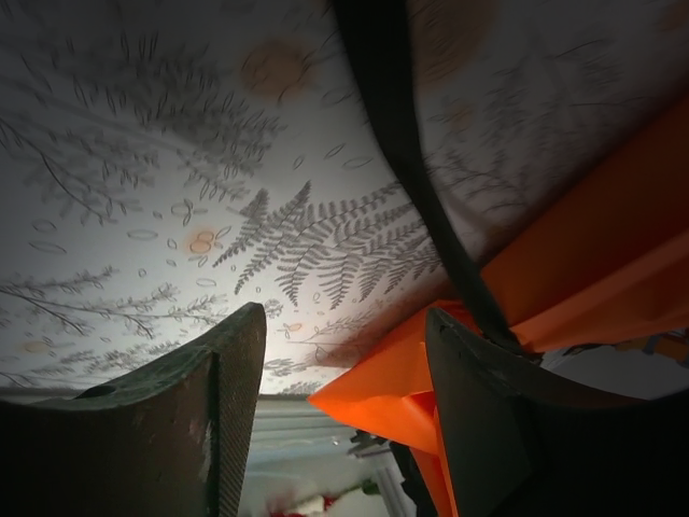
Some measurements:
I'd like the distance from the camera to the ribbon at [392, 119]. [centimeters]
16.4 cm.
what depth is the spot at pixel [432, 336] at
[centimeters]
13.2 cm.
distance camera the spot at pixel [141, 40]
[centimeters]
11.3 cm.
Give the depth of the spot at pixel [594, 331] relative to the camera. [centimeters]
24.6 cm.
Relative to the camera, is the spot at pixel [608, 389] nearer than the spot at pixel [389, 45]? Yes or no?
No.
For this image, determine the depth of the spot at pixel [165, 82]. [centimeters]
12.4 cm.
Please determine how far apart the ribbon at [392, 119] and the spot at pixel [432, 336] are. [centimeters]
8.6 cm.
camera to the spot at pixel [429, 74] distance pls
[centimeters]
15.6 cm.
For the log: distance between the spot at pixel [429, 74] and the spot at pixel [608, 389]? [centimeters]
80.2 cm.
